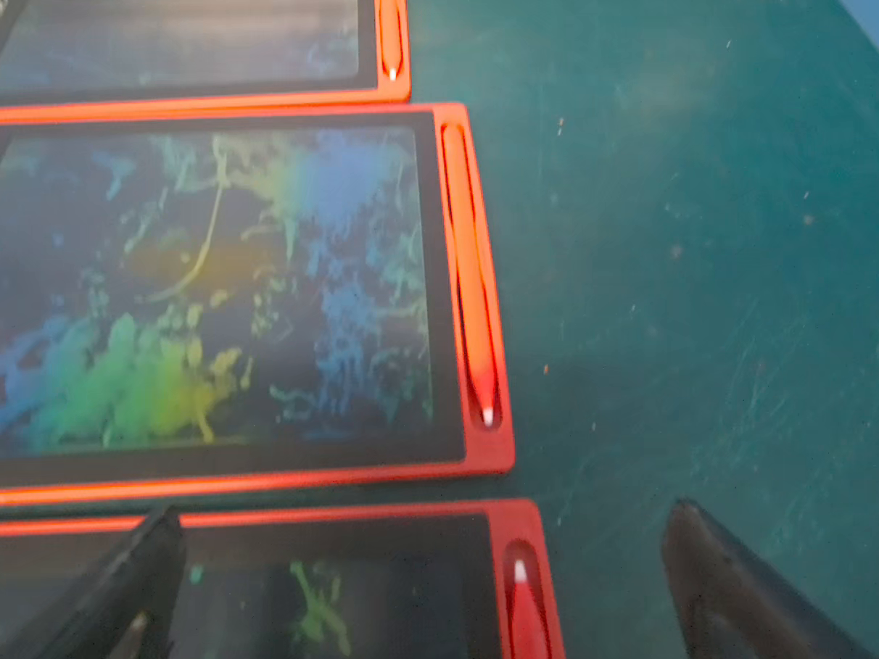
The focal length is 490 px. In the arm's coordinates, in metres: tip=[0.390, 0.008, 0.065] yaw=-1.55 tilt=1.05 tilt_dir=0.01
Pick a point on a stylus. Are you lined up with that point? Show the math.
Stylus: at (525, 630)
Spot straight below the gripper: (425, 568)
Offset right in the picture ≈ 0.028 m
Offset up in the picture ≈ -0.014 m
Picture right, in the arm's axes = (cos(yaw), sin(yaw)) = (cos(-1.55), sin(-1.55)) = (0.021, -1.000)
Picture up, in the arm's axes = (-sin(yaw), cos(yaw)) = (1.000, 0.021)
Move = offset right · picture right + offset up · picture up = 0.028 · (0.021, -1.000) + (-0.014) · (1.000, 0.021) = (-0.013, -0.028) m
New position = tip + move = (0.390, 0.008) + (-0.013, -0.028) = (0.377, -0.020) m
Distance to move = √((-0.013)² + (-0.028)²) = 0.031 m
Lined up (within 0.02 m)? 0.031 ≥ 0.02, so no
